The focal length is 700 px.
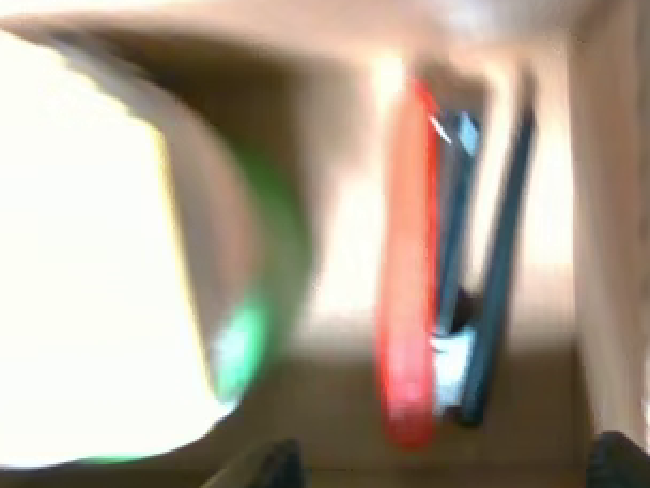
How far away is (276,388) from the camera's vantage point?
233 mm

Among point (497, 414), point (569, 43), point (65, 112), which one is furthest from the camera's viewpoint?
point (497, 414)

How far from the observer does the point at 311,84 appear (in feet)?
0.712

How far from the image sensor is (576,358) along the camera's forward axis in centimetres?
20.9

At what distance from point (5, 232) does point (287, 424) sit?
12.1 cm

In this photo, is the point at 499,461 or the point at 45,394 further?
the point at 499,461

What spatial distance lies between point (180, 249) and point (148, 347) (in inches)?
0.76

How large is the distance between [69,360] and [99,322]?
0.034 ft

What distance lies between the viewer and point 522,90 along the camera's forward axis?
0.202 m

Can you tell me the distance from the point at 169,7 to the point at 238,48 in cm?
4.2

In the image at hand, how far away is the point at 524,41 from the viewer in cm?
19.4

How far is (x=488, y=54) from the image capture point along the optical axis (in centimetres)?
19.9

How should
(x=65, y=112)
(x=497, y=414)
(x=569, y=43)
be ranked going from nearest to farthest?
(x=65, y=112)
(x=569, y=43)
(x=497, y=414)

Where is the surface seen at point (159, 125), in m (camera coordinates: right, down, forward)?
(-0.030, -0.022, 0.136)

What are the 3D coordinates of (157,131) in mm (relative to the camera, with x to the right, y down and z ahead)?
(-30, -21, 133)

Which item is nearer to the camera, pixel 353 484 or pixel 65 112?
pixel 65 112

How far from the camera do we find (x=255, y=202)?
0.181 metres

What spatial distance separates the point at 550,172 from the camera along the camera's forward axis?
0.666 feet

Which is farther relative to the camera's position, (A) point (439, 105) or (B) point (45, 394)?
(A) point (439, 105)

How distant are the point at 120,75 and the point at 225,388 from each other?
65mm

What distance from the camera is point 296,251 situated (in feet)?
0.723

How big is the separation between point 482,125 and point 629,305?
3.35 inches

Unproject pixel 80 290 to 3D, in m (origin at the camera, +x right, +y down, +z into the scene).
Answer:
(-0.044, 0.009, 0.138)
